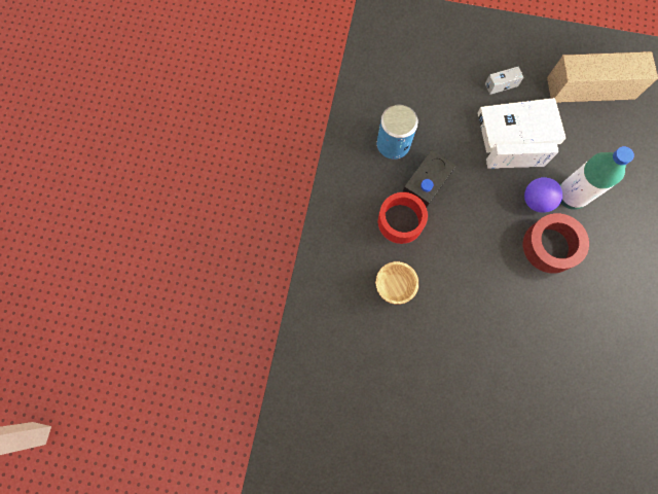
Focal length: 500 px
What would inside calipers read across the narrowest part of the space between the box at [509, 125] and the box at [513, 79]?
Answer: 0.042 m
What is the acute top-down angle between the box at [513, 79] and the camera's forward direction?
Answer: 74 deg
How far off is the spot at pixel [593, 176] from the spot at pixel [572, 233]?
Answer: 0.134 m
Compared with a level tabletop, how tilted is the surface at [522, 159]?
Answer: 90 deg
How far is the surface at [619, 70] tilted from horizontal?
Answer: 0 deg
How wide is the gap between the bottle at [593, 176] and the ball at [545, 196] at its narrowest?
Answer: 0.011 m
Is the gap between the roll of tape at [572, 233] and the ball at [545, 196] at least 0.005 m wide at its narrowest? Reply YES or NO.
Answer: YES
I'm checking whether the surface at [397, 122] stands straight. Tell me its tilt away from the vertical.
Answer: 90 deg
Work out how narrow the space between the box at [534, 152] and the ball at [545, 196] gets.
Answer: 0.043 m
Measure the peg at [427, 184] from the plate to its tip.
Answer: 0.009 m
